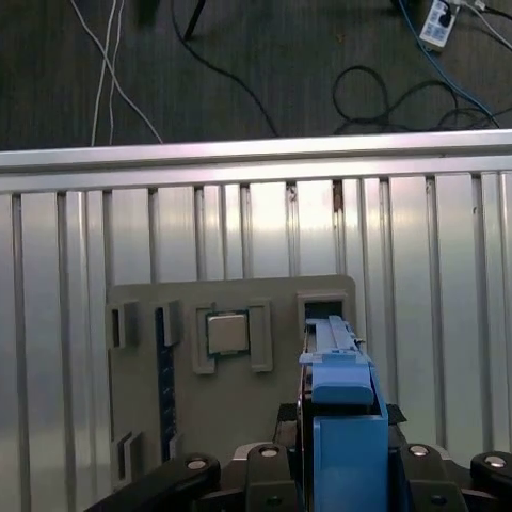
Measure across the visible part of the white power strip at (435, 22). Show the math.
True size ≈ 7.5 cm
Endpoints: (427, 19), (451, 29)
Size in the image = √((451 - 427)² + (29 - 19)²) = 26 px
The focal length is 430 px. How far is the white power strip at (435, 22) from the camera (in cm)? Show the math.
Distance from the camera = focal length × true size / size in the image = 430 × 7.5 / 26 = 124.0 cm
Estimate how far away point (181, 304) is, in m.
0.353
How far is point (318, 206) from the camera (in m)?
0.366
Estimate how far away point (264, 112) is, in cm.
120.5
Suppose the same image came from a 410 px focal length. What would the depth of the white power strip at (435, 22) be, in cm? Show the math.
Distance from the camera = focal length × true size / size in the image = 410 × 7.5 / 26 = 118.3 cm
